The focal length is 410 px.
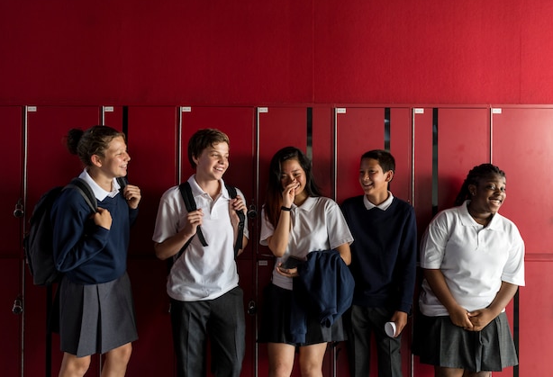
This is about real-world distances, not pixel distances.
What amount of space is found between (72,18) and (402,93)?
2.13 meters

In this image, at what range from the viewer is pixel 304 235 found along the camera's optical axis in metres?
2.17

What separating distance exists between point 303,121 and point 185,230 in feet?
3.26

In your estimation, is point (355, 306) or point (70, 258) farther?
point (355, 306)

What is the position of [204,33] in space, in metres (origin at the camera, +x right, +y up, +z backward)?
(-0.45, 0.97, -2.55)

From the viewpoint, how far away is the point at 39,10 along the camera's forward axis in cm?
256

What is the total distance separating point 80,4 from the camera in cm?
256

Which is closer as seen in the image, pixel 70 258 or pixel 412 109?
pixel 70 258

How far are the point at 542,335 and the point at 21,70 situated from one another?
3642 mm

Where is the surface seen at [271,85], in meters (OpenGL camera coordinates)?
(-0.03, 0.64, -2.55)

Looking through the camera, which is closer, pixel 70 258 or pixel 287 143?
pixel 70 258

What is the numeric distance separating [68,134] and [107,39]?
74cm

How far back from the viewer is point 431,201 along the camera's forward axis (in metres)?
2.50

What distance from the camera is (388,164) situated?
90.6 inches

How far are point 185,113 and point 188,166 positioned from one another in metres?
0.32

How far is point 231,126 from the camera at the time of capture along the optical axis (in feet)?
8.20

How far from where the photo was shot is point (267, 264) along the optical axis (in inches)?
97.3

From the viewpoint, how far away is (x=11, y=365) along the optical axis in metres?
2.50

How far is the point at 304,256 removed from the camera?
84.8 inches

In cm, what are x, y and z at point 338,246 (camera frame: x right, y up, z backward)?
(33, -31, -217)

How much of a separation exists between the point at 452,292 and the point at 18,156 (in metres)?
2.68
